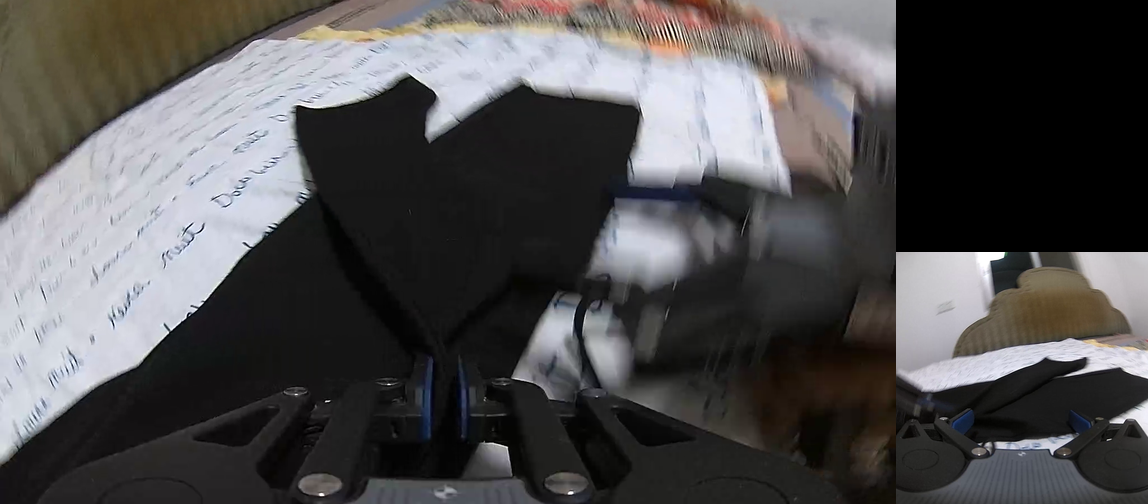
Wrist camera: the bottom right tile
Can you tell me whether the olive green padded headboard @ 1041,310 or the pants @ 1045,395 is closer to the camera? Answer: the pants
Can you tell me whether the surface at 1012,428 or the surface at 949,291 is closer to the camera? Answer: the surface at 1012,428
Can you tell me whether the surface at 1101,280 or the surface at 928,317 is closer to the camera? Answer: the surface at 928,317
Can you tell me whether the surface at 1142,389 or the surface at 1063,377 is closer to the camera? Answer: the surface at 1142,389
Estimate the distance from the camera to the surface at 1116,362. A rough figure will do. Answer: 34 cm
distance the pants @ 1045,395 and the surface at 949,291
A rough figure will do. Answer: 134 cm
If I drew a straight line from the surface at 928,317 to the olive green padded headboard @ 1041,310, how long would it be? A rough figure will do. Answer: 105 cm
